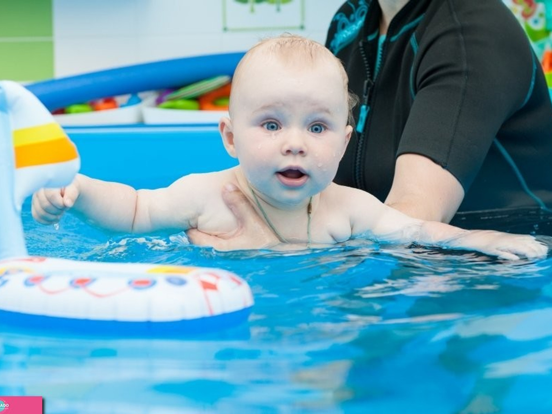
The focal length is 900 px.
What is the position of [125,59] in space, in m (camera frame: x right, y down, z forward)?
(-0.79, -0.77, 4.68)

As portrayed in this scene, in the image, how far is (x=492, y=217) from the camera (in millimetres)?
2058

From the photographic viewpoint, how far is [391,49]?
7.17 feet

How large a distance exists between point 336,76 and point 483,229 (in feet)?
1.97

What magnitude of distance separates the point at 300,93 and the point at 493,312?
1.77ft

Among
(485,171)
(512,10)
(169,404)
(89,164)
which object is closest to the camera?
(169,404)

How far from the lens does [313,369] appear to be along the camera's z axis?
97 cm

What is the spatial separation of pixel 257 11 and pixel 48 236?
108 inches

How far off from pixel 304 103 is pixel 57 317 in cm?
67

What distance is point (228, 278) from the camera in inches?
40.2

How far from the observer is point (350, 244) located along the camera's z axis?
169 cm

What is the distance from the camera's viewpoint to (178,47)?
4628mm

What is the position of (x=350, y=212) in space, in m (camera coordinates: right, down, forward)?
(0.14, 0.01, 1.72)

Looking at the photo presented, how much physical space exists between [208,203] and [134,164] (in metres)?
1.86

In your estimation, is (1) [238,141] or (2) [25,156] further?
(1) [238,141]

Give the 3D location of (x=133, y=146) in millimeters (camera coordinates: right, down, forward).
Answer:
(-569, -242, 3569)

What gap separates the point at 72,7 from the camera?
4.68 m

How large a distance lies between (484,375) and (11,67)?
4132mm

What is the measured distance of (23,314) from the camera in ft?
3.31

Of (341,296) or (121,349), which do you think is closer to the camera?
(121,349)

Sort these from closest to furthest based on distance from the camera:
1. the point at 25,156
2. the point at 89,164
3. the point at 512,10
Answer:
the point at 25,156 → the point at 89,164 → the point at 512,10

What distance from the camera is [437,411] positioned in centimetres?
92

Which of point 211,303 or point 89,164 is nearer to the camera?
point 211,303
